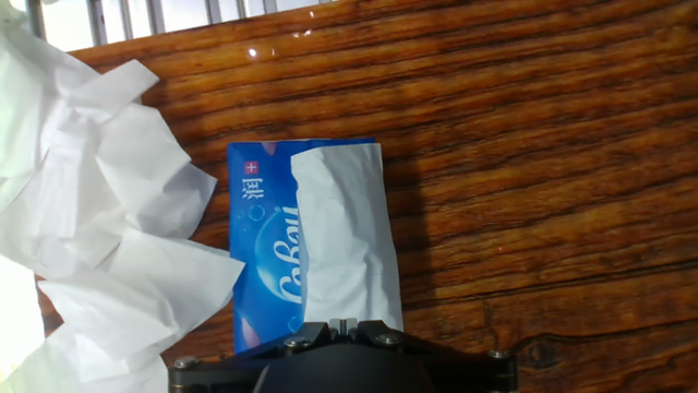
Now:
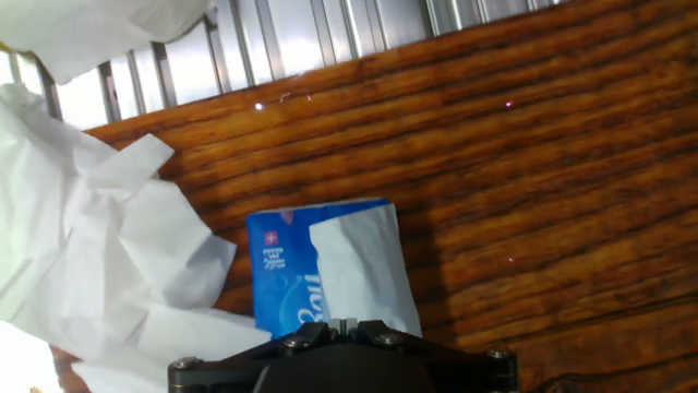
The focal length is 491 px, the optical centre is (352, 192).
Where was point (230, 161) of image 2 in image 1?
[216, 93]
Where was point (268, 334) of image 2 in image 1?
[242, 264]
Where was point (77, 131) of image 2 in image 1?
[61, 52]
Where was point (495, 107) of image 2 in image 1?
[492, 59]
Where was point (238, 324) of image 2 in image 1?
[213, 255]
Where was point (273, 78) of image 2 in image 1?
[265, 11]
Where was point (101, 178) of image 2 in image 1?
[82, 98]
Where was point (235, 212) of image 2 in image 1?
[218, 146]
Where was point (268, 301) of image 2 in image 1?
[244, 231]
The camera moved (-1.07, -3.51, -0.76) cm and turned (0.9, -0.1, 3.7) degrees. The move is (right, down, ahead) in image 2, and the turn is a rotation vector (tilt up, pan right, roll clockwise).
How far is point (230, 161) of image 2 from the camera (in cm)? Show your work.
In image 1: (216, 93)
Lens distortion: small
Corrected for the turn = (216, 93) rotated by (-0.9, 0.1, -3.7) degrees = (211, 110)
Parallax in y = 110 - 161 = -51 px
Pixels from centre = 110 - 192 = -82 px
Depth = (focal length * move down - pixels from centre * move ahead) / parallax = (491 * (-3.51) - (-82) * (-0.76)) / (-51) = (-1723.41 - 62.32) / (-51) = -1785.73 / (-51) = 35.0 cm
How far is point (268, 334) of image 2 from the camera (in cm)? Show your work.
In image 1: (242, 264)
Lens distortion: small
Corrected for the turn = (242, 264) rotated by (-0.9, 0.1, -3.7) degrees = (248, 279)
Parallax in y = 279 - 334 = -55 px
Pixels from centre = 279 - 192 = 87 px
Depth = (focal length * move down - pixels from centre * move ahead) / parallax = (491 * (-3.51) - 87 * (-0.76)) / (-55) = (-1723.41 - (-66.12)) / (-55) = -1657.29 / (-55) = 30.1 cm
